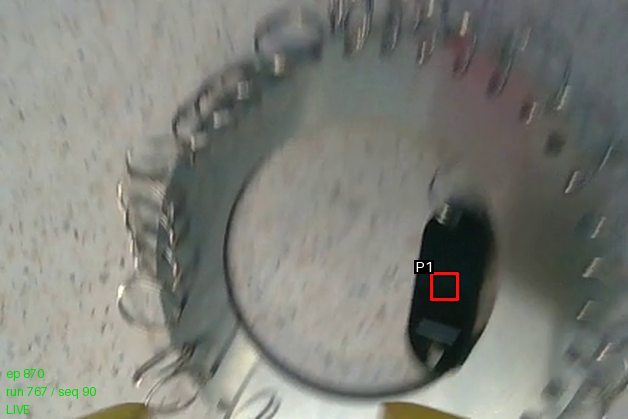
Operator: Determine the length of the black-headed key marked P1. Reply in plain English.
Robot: Taking its longest dimension, the black-headed key marked P1 measures about 0.051 metres.
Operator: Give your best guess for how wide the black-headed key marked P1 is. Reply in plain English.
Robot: Side to side, the width of the black-headed key marked P1 is about 0.020 metres.
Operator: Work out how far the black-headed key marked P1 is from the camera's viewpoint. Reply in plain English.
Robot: Measured from the camera, the black-headed key marked P1 is 0.167 metres away.
